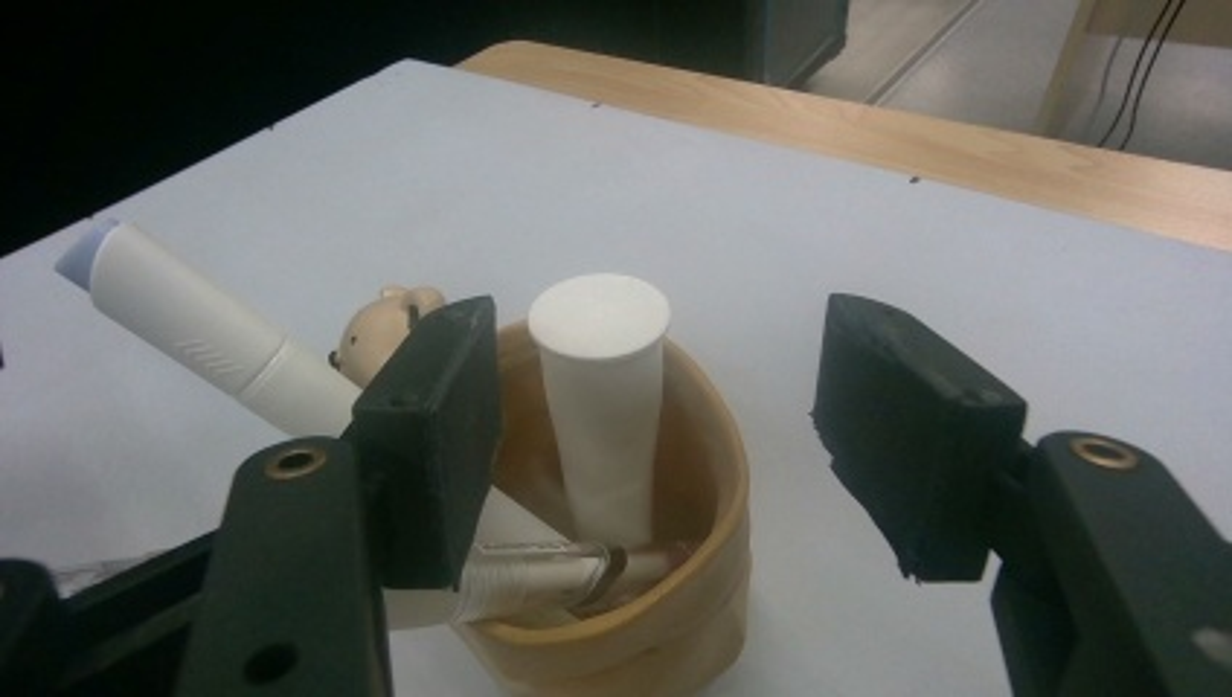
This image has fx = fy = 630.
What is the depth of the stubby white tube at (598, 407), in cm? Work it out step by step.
Actual size ≈ 2.2 cm
Opposite edges: (548, 403), (658, 413)
Apparent size = √((658 − 548)² + (413 − 403)²) = 110 px
Depth = focal length × actual size / apparent size = 630 × 2.2 / 110 = 12.6 cm
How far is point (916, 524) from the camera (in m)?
0.08
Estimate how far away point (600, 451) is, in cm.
13.0
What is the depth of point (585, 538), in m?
0.15
